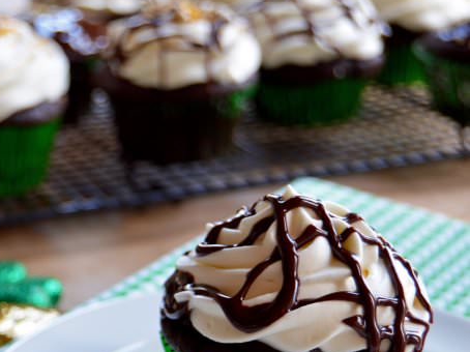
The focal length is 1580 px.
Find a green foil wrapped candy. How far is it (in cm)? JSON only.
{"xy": [15, 285], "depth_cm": 56.3}
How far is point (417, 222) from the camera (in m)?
0.606
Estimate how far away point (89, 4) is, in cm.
84.4
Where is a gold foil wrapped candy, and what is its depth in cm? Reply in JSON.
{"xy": [5, 326], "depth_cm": 51.5}
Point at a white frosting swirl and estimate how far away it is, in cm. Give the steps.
Pixel: (312, 286)
Edges: (177, 267), (423, 292)
Apparent size = sqrt((423 - 177)**2 + (292 - 267)**2) = 247 px
Real size ~ 6.5 cm
Distance from the camera = focal length * real size / apparent size = 1580 * 6.5 / 247 = 41.6 cm
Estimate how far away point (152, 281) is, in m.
0.544
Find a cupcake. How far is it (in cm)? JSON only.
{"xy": [290, 336], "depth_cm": 40.9}
